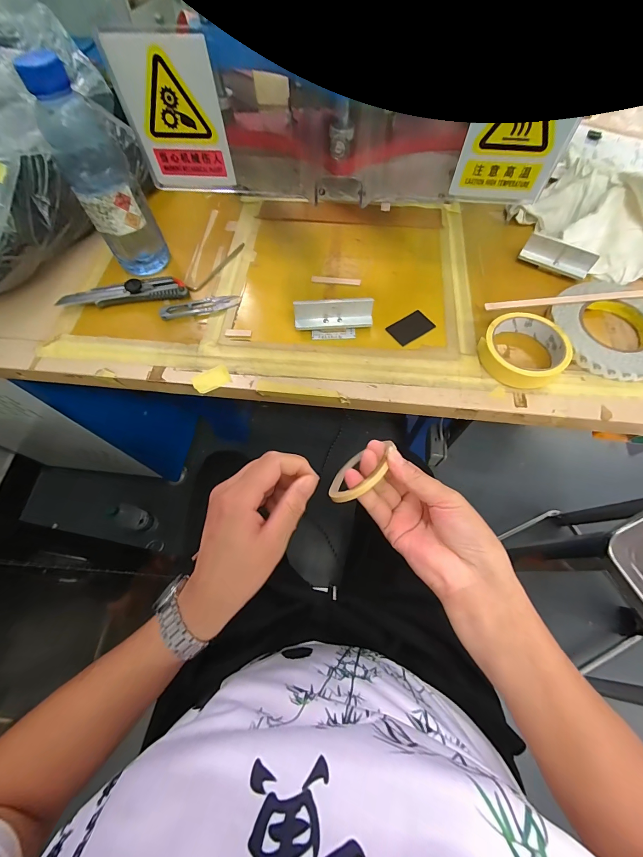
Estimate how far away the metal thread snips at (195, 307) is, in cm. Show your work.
Edges: (160, 316), (241, 299)
Actual size parallel to the image plane ≈ 11.1 cm
Size in pixels = √((241 - 160)² + (316 - 299)²) = 83 px
Focal length ≈ 330 px
Distance = focal length × actual size / size in pixels = 330 × 11.1 / 83 = 44.1 cm
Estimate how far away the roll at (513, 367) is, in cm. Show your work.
Edges: (477, 350), (572, 350)
Actual size parallel to the image plane ≈ 11.2 cm
Size in pixels = 572 - 477 = 95 px
Distance = focal length × actual size / size in pixels = 330 × 11.2 / 95 = 38.9 cm
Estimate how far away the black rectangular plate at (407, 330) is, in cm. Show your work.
Edges: (393, 339), (429, 318)
Actual size parallel to the image plane ≈ 5.2 cm
Size in pixels = √((429 - 393)² + (339 - 318)²) = 42 px
Distance = focal length × actual size / size in pixels = 330 × 5.2 / 42 = 40.9 cm
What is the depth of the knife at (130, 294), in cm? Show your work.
Edges: (55, 302), (189, 289)
Actual size parallel to the image plane ≈ 18.4 cm
Size in pixels = √((189 - 55)² + (302 - 289)²) = 135 px
Distance = focal length × actual size / size in pixels = 330 × 18.4 / 135 = 45.0 cm
